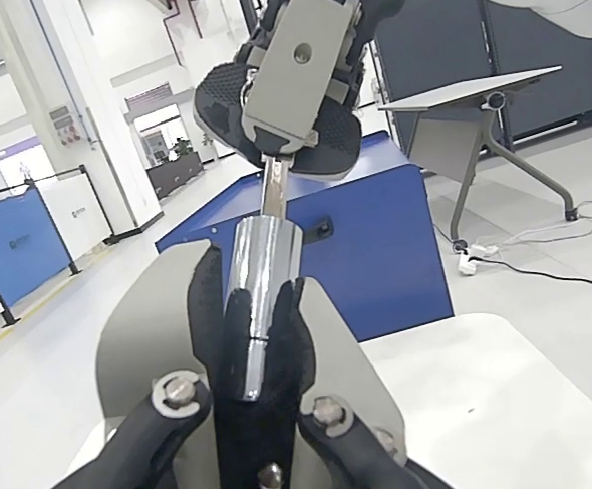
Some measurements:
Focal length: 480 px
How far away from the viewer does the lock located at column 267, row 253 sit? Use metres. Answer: 0.128
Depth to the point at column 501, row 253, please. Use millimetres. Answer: 2344
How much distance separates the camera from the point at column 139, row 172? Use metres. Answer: 6.878
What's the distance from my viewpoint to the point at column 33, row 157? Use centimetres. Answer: 612.1
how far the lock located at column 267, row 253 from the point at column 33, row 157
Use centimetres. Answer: 699.9
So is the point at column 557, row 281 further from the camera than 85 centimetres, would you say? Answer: yes
